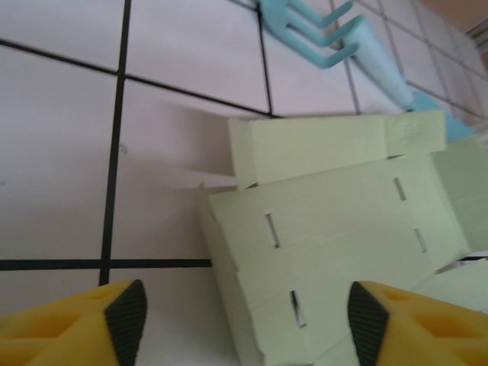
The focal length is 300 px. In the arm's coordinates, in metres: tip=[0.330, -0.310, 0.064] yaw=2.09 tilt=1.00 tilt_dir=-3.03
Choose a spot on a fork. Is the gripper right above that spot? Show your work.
Fork: at (284, 22)
Spot straight below the gripper: (180, 302)
Offset right in the image ≈ 0.066 m
Offset up in the image ≈ 0.218 m
Image right, in the arm's axes = (cos(yaw), sin(yaw)) = (cos(2.09), sin(2.09)) = (-0.496, 0.868)
Image up, in the arm's axes = (-sin(yaw), cos(yaw)) = (-0.868, -0.496)
Move = offset right * image right + offset up * image up = 0.066 * (-0.496, 0.868) + 0.218 * (-0.868, -0.496) = (-0.222, -0.051) m
Target = tip + move = (0.330, -0.310) + (-0.222, -0.051) = (0.108, -0.361) m
Length of the move = sqrt((-0.222)^2 + (-0.051)^2) = 0.228 m
Lined up (within 0.02 m)? 0.228 >= 0.02, so no
